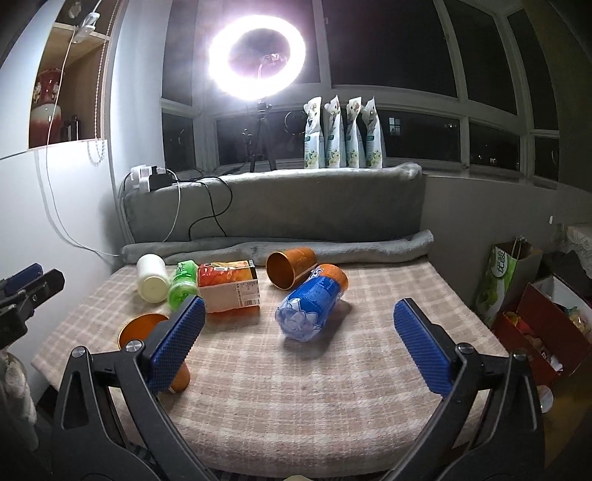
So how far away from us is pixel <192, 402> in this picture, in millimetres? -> Estimated at 167 mm.
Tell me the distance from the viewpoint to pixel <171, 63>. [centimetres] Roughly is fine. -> Its depth is about 66 cm.
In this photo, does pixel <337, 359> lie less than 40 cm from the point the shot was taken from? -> Yes.
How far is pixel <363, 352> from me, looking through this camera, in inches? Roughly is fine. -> The camera is 9 in from pixel <363, 352>.
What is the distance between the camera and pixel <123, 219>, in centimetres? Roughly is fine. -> Looks like 50 cm.
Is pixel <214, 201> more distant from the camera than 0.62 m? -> No.
